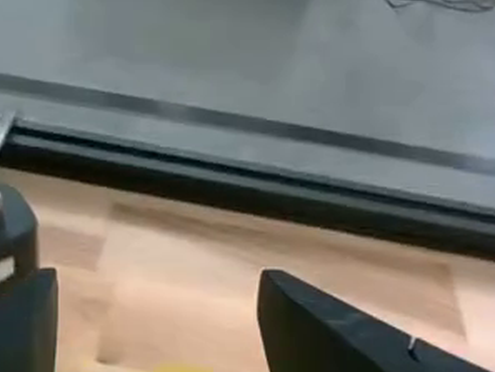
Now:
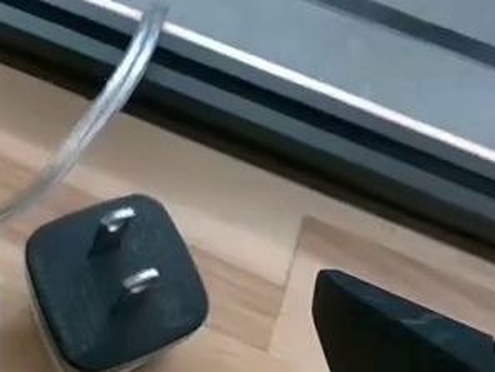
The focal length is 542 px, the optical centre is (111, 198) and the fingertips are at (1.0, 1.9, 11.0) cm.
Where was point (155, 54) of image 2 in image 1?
[12, 129]
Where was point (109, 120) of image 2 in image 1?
out of view
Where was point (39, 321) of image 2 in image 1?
out of view
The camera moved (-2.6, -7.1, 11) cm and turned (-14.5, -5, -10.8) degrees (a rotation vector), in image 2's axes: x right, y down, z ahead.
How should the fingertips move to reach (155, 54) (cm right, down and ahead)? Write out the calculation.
Same point in image 1: (12, 129)
Lens distortion: small
With the camera's turn undone = (12, 129) rotated by (14.5, 5, 10.8) degrees = (84, -30)
Parallax in y = -30 - 54 = -84 px
Pixels from centre = -30 - 198 = -228 px
Depth = (focal length × move down - pixels from centre × move ahead) / parallax = (542 × (-7.1) - (-228) × 11) / (-84) = (-3848.2 - (-2508)) / (-84) = -1340.2 / (-84) = 16.0 cm
Right of the camera = (x - centre x) × depth / focal length = (155 - 111) × 16.0 / 542 = 1.3 cm
Down from the camera = (y - centre y) × depth / focal length = (54 - 198) × 16.0 / 542 = -4.3 cm
From the fingertips = (right, down, depth) - fingertips = (1.3, -4.3, 16.0) - (1.0, 1.9, 11.0) = (0.3, -6.2, 5.0) cm
Between the fingers? no
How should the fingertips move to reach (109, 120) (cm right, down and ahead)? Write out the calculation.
Same point in image 1: out of view, so can't triangulate
Depth by eye ≈ 16.7 cm
Right of the camera = (x - centre x) × depth / focal length = (109 - 111) × 16.7 / 542 = -0.1 cm
Down from the camera = (y - centre y) × depth / focal length = (120 - 198) × 16.7 / 542 = -2.4 cm
From the fingertips = (right, down, depth) - fingertips = (-0.1, -2.4, 16.7) - (1.0, 1.9, 11.0) = (-1.1, -4.3, 5.7) cm
Between the fingers? no
